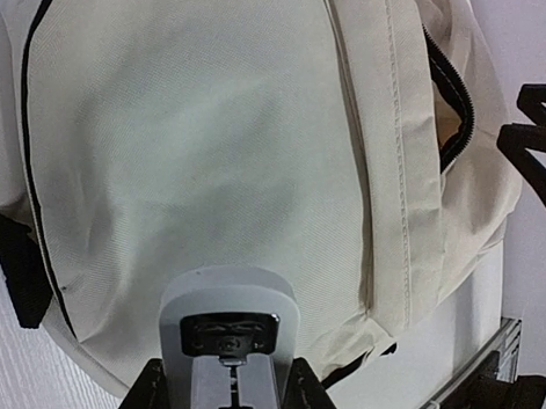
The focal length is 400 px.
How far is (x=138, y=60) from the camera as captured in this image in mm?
157

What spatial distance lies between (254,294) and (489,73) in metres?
0.273

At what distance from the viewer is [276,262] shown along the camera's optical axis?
0.614 feet

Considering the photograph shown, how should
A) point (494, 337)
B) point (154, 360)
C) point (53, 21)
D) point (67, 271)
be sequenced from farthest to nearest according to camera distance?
point (494, 337), point (67, 271), point (53, 21), point (154, 360)

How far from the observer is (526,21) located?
54.0 centimetres

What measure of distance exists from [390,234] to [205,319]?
0.145 meters

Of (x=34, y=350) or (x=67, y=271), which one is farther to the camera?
(x=34, y=350)

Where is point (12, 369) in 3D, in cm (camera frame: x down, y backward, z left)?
(10.4, -18.9, 15.4)

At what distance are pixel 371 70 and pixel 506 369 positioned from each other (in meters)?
0.726

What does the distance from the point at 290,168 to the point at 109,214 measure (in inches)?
3.35

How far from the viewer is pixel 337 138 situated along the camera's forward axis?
0.186m

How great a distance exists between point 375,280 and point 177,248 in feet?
0.360

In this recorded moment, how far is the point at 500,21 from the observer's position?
57.8cm

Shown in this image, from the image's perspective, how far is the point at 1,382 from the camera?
18.4cm

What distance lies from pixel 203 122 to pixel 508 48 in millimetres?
657

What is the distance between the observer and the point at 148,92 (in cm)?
15.8

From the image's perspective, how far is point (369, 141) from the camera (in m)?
0.187

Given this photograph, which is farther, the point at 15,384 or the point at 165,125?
the point at 15,384

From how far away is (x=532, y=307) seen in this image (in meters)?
0.613

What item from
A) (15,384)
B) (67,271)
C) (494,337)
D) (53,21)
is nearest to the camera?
(53,21)

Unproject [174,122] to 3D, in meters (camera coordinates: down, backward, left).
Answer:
(-0.035, -0.162, 0.042)

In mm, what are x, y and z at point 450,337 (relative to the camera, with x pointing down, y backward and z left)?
(190, -504, -253)
